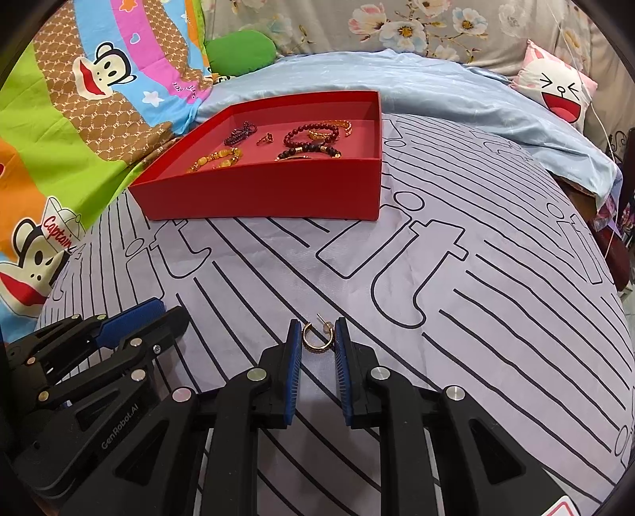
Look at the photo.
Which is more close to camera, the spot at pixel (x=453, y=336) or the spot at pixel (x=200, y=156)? The spot at pixel (x=453, y=336)
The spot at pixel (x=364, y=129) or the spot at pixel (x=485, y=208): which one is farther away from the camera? The spot at pixel (x=364, y=129)
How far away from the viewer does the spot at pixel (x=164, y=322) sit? About 121 mm
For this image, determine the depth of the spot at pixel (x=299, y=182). About 156 mm
